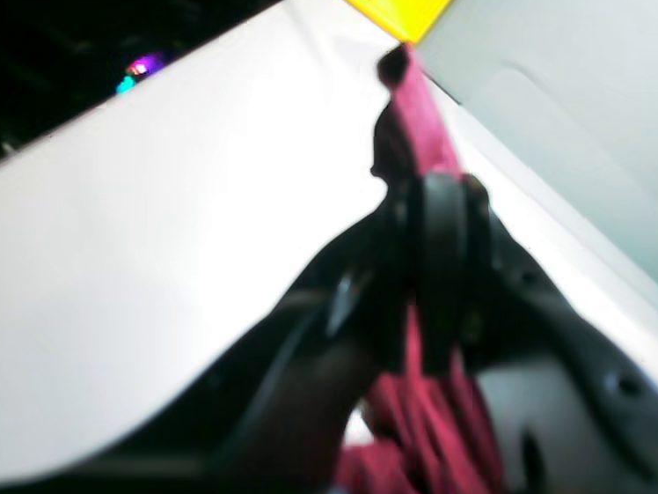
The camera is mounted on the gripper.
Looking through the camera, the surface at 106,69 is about 808 mm away.
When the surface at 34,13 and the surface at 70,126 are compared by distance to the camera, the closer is the surface at 70,126.
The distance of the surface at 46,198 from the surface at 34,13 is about 591 mm.
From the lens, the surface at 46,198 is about 367 mm away.
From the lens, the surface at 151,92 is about 453 mm away.
